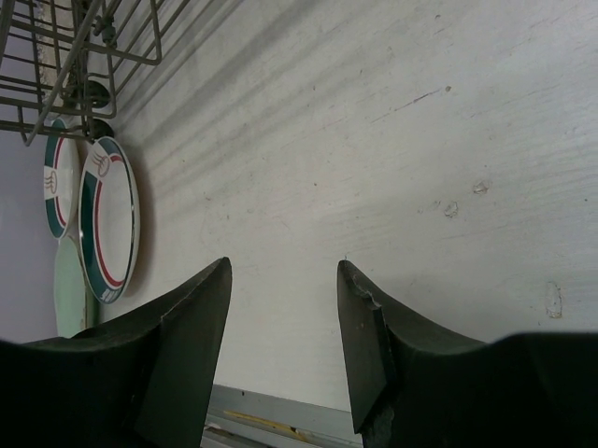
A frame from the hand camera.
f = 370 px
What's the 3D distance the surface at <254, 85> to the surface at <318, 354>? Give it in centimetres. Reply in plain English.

Best guess: 19.0cm.

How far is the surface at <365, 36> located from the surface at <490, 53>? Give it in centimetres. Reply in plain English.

~6.9cm

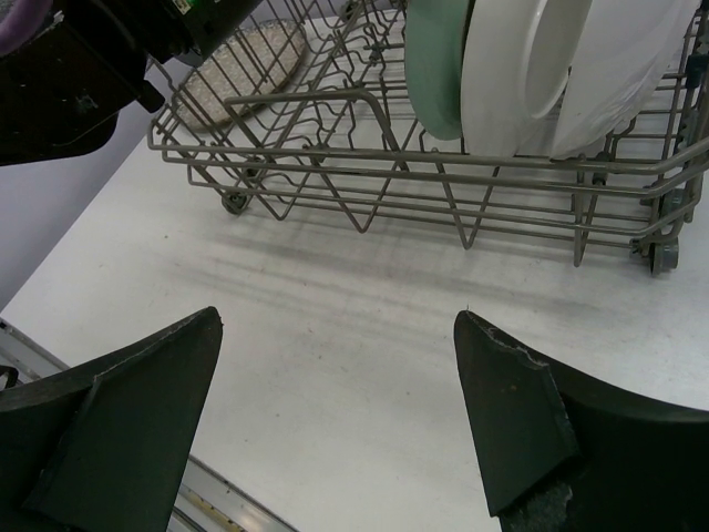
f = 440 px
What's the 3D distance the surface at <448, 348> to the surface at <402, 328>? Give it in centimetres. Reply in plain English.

Best guess: 4.7cm.

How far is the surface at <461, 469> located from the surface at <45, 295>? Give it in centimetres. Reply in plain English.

~66.2cm

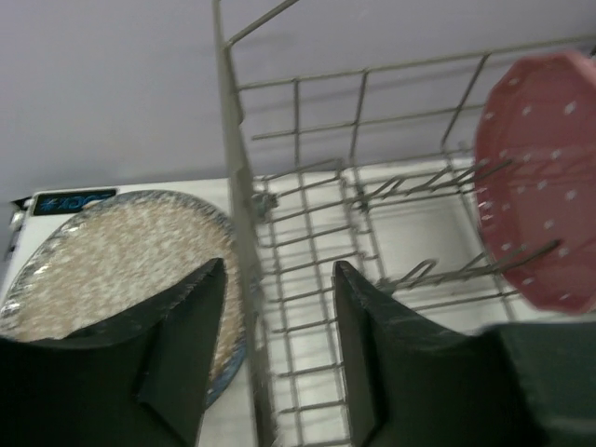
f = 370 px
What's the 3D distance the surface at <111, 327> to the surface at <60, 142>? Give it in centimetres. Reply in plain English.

Best guess: 40.9cm.

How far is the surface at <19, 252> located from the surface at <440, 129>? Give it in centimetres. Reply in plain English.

~52.2cm

